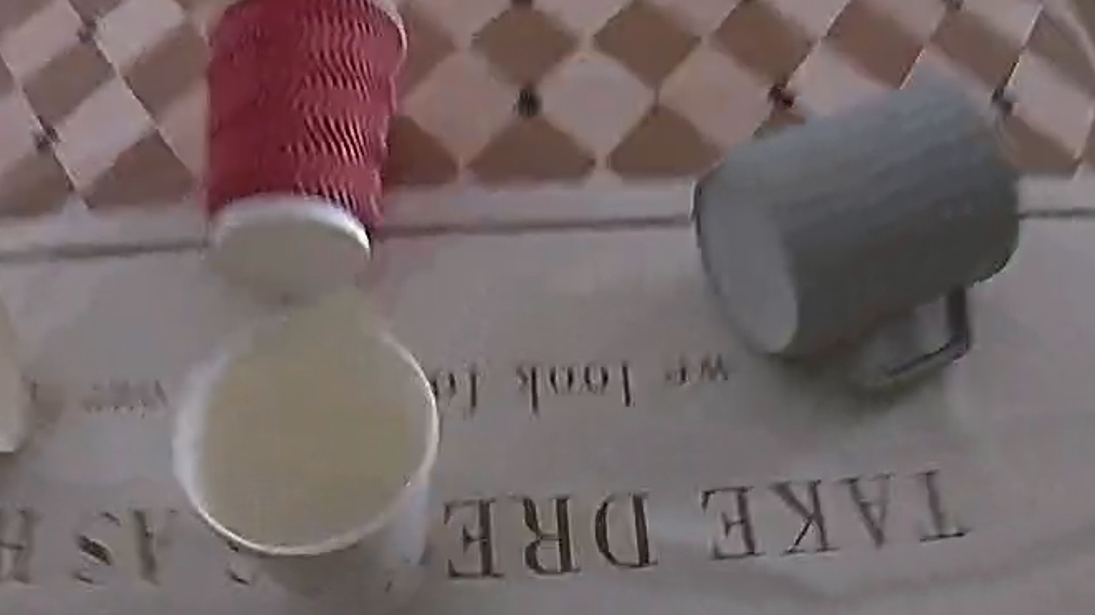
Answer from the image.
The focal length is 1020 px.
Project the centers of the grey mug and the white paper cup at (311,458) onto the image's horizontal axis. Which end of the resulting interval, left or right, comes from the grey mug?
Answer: Right
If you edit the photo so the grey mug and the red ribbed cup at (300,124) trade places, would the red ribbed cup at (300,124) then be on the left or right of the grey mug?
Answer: Right
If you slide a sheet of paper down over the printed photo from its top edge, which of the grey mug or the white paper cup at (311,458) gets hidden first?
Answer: The grey mug
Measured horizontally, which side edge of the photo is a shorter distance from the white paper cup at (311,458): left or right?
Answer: Left
